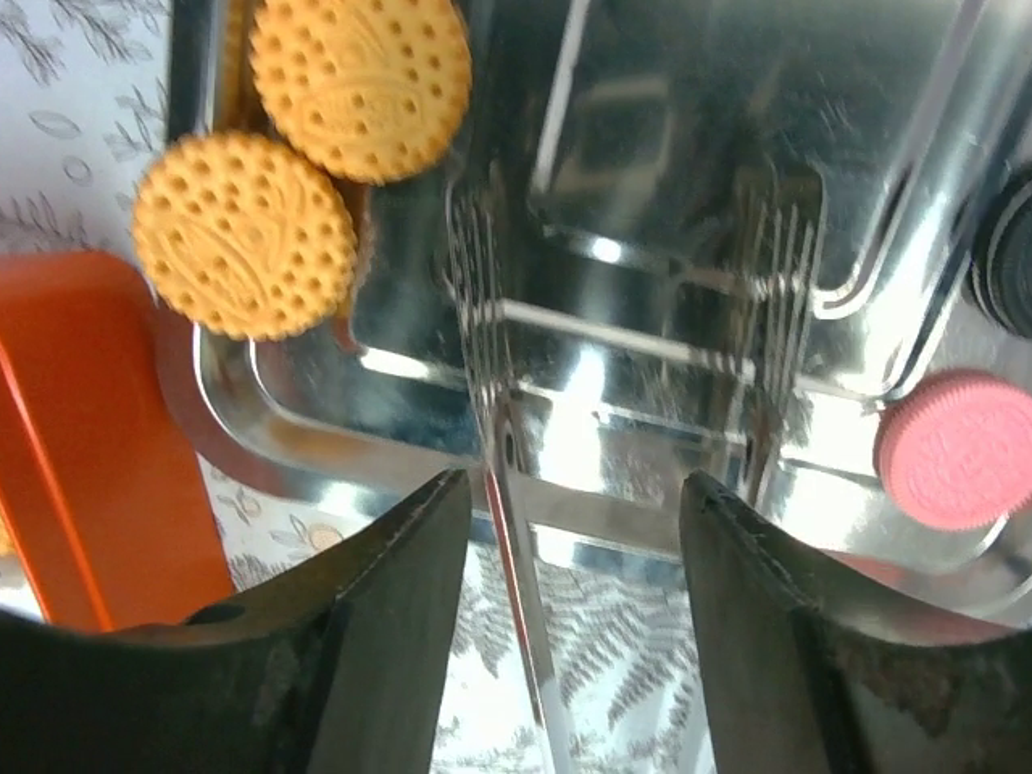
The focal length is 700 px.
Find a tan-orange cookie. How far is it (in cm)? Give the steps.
Position in the image: (362, 71)
Edge pixels: (258, 91), (470, 91)
Span in the image = 470 - 258 = 212 px
Real span: about 4.7 cm
Distance from the camera = focal length * real span / span in the image = 700 * 4.7 / 212 = 15.5 cm
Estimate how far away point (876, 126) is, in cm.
16.5
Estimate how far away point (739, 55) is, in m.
0.161
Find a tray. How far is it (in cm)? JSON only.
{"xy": [879, 100], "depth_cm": 16.3}
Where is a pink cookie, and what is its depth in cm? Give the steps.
Position in the image: (965, 436)
Edge pixels: (904, 511), (1023, 392)
Span in the image = sqrt((1023 - 904)^2 + (511 - 392)^2) = 168 px
Real span: about 4.3 cm
Distance from the camera = focal length * real span / span in the image = 700 * 4.3 / 168 = 17.9 cm
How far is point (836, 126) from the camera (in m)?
0.166
